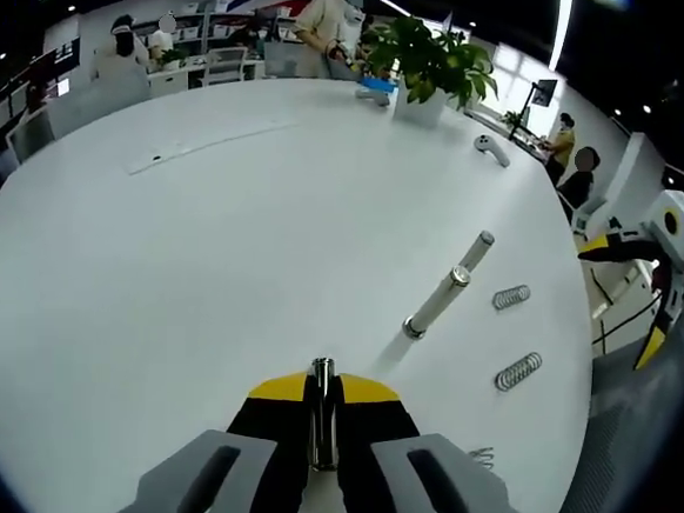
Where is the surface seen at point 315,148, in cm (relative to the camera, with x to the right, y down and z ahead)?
(-3.6, -15.2, 32.6)

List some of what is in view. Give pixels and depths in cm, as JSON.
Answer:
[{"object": "short silver metal pin", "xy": [321, 430], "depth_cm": 9.8}]

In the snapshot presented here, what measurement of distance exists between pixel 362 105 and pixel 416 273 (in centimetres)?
65.1

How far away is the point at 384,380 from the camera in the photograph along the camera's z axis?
0.422ft

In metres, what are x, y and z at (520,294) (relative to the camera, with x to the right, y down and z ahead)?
(0.172, 0.036, 0.193)

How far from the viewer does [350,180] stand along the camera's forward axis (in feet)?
0.91

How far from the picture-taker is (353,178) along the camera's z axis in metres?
0.28

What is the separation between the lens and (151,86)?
1.47 metres

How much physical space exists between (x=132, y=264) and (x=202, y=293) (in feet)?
0.23

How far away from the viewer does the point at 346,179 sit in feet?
0.91

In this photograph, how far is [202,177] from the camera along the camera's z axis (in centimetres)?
23.1

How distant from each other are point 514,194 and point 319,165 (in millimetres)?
416

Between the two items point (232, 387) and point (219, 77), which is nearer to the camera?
point (232, 387)

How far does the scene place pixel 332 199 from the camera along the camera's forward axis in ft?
0.79

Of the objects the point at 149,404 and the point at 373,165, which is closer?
the point at 149,404

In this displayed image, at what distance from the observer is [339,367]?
0.13 m

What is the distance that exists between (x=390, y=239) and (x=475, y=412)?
0.512 ft
